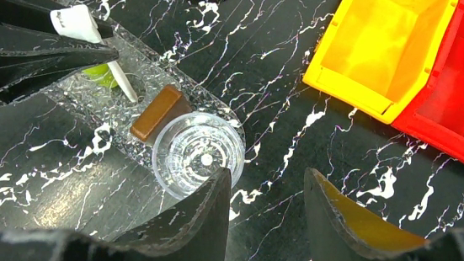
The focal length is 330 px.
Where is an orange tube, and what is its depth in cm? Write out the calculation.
Pixel: (158, 114)
Edges: (138, 138), (183, 94)
Apparent span = √((183 - 138)² + (138 - 94)²) = 63 px
True span ≈ 5.9 cm
Depth = focal length · true span / apparent span = 330 · 5.9 / 63 = 30.9 cm
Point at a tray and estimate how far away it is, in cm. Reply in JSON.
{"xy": [85, 105], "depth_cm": 37.9}
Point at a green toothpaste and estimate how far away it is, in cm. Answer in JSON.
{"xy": [104, 78], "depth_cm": 34.0}
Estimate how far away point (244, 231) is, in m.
0.390
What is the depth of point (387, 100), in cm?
38.3
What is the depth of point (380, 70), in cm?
43.4
